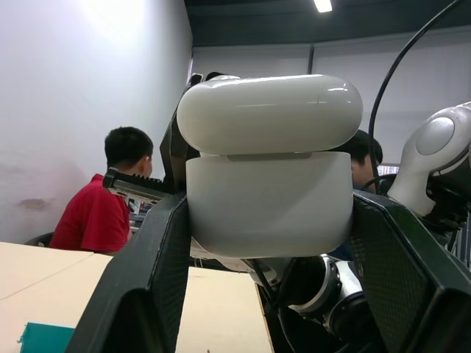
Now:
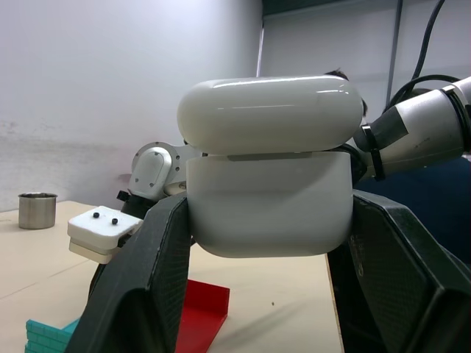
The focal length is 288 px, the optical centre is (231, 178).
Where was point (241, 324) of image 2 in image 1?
out of view
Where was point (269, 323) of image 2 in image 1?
out of view
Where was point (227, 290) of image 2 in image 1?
hidden
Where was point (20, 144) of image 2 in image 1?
out of view
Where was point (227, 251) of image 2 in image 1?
on the gripper
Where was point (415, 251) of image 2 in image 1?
on the gripper
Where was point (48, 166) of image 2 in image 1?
out of view
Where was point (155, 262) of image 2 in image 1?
on the gripper
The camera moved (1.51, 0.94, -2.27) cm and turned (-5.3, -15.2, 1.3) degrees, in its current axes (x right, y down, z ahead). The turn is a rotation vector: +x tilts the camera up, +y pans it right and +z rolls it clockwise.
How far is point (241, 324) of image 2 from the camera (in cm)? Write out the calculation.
Same point in image 1: out of view, so can't triangulate
Depth ≈ 34.1 cm
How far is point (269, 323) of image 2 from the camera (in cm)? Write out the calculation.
Same point in image 1: out of view, so can't triangulate
Depth ≈ 34.8 cm
